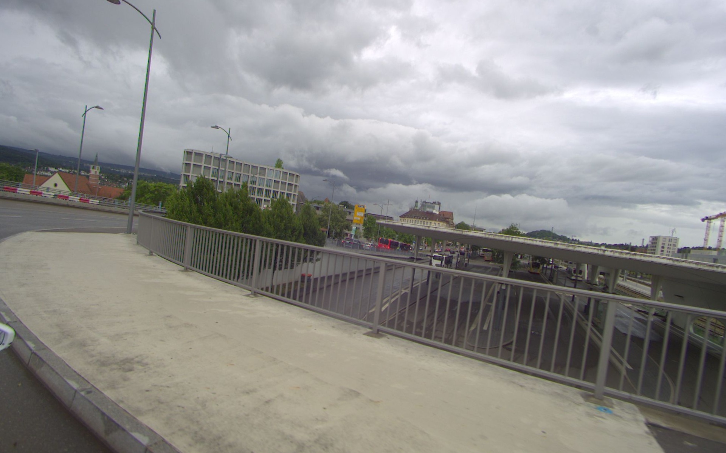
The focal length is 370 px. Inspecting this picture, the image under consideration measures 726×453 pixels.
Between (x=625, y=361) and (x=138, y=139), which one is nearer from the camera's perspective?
(x=138, y=139)

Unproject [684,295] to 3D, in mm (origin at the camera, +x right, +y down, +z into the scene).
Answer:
(39881, 7025, 46581)

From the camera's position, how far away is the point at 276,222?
97.8 feet

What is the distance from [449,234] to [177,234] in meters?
23.9

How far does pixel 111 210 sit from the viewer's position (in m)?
35.7

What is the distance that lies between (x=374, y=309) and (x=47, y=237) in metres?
25.2

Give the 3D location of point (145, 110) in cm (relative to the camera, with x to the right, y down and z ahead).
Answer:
(-865, -477, 1470)

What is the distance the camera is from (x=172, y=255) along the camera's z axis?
8.54 m

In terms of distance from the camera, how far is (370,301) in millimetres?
37375

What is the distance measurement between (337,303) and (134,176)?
71.5 ft

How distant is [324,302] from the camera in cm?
3347

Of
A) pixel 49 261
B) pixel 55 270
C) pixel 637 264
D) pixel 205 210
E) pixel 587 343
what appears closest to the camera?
pixel 55 270

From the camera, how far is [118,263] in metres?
8.11

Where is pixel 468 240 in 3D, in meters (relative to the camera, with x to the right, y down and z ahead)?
(8.10, 0.30, 29.02)

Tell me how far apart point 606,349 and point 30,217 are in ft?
128

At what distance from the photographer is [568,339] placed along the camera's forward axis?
32.3m

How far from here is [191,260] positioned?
7846mm

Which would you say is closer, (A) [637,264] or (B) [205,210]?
(B) [205,210]

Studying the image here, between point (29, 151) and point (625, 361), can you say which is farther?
point (29, 151)

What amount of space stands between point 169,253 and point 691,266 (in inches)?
936

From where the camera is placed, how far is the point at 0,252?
7914 millimetres

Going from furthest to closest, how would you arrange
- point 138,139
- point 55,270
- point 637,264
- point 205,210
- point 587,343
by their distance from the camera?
point 587,343 > point 637,264 > point 205,210 > point 138,139 > point 55,270

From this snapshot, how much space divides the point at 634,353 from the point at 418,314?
17.6 meters
